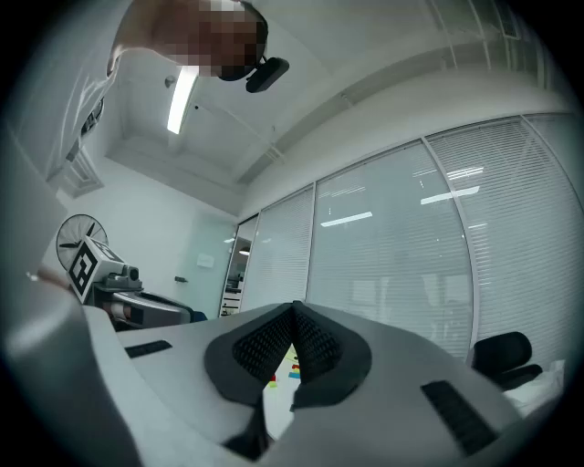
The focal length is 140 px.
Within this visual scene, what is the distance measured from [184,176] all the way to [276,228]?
223.5 centimetres

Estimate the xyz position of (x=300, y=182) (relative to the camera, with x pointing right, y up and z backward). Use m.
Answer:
(0.093, 0.629, -1.669)

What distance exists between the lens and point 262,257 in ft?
5.544

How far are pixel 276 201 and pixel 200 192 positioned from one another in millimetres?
1688

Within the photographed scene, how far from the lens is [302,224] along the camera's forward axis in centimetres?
140.4

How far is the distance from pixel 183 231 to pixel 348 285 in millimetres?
2595

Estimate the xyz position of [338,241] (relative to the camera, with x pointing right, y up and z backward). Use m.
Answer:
(0.357, -0.065, -1.046)

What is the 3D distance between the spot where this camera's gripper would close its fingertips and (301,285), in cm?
109.7

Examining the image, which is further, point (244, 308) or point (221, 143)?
point (221, 143)

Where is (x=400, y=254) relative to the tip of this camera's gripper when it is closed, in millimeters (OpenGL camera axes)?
(645, -78, -592)

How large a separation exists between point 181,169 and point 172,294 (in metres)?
2.327

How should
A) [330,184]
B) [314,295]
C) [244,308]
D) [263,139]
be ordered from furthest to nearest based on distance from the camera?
[263,139], [244,308], [330,184], [314,295]

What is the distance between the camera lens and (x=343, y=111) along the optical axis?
1623 millimetres

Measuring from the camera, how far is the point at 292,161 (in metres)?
2.055

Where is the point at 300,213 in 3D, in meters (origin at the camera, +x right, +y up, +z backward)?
(0.081, 0.208, -1.490)

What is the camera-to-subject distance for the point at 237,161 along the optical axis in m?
2.667

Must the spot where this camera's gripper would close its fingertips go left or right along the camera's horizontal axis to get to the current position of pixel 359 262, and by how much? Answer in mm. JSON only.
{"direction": "right", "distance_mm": 454}

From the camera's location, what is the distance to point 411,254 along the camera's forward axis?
2.141ft

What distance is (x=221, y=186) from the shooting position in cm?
270.9

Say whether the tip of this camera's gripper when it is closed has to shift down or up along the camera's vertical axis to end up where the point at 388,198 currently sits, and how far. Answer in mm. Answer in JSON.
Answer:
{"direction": "up", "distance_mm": 301}

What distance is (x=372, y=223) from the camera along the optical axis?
892mm

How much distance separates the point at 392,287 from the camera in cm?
66.9

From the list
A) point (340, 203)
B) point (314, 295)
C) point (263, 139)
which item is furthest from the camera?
point (263, 139)

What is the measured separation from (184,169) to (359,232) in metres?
3.209

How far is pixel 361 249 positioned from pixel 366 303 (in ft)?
1.167

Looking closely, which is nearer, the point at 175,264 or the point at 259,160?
the point at 175,264
